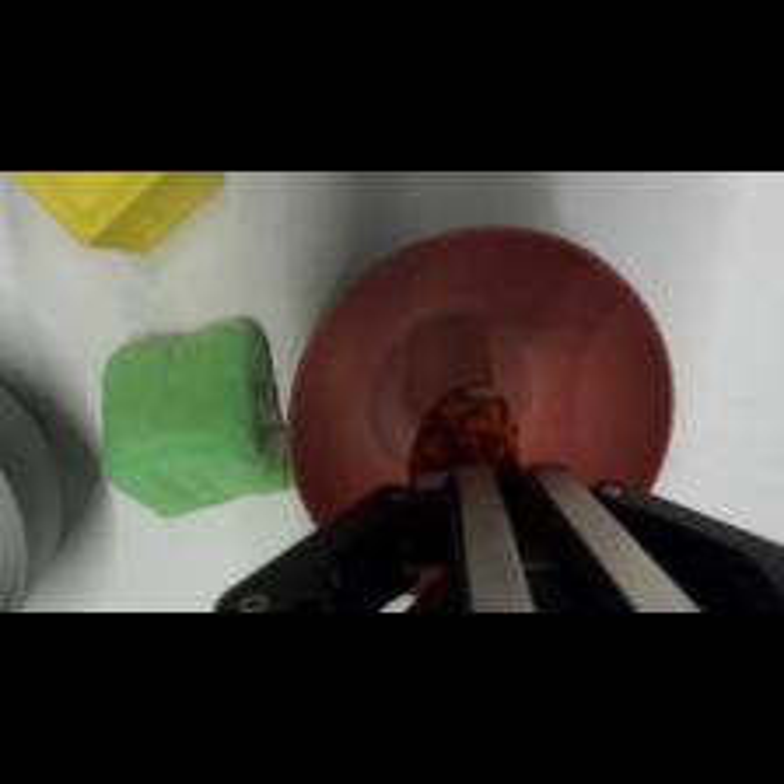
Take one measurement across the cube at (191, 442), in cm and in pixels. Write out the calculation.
True span ≈ 8.8 cm
Edges: (172, 342), (204, 504)
Span in pixels = √((204 − 172)² + (504 − 342)²) = 165 px
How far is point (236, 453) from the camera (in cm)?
19.2
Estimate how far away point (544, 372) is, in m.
0.237
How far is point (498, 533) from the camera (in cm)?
8.9
